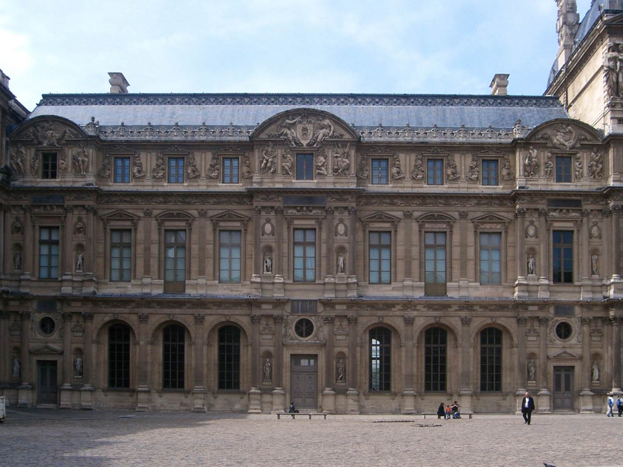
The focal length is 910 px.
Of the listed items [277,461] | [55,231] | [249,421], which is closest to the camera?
[277,461]

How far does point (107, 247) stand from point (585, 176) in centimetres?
2684

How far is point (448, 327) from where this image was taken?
163 ft

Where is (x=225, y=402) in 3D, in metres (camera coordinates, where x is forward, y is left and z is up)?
(49.34, 4.69, -9.23)

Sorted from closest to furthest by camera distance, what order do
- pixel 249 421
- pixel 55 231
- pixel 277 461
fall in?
1. pixel 277 461
2. pixel 249 421
3. pixel 55 231

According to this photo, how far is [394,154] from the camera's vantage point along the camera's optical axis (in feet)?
166

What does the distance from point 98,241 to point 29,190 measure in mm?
4699

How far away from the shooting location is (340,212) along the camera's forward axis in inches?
1960

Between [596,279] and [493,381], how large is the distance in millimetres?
7894

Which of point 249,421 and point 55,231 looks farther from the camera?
point 55,231

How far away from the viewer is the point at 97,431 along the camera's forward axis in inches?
1433

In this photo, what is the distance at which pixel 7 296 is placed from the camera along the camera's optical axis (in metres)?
49.2

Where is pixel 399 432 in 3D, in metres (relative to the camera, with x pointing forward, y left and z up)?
(37.00, -3.58, -8.12)

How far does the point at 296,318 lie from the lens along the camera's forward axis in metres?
49.4

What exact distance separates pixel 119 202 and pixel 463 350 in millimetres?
20686

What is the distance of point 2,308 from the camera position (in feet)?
161

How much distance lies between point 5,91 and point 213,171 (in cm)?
1211

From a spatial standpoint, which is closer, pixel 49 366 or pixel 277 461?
pixel 277 461

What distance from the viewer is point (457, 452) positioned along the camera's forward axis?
95.8 ft

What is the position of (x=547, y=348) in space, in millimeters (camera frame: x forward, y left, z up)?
(49003, -12747, -6216)

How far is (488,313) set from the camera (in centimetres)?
4941

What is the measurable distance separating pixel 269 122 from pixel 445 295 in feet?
44.7

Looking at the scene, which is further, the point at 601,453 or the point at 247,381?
the point at 247,381
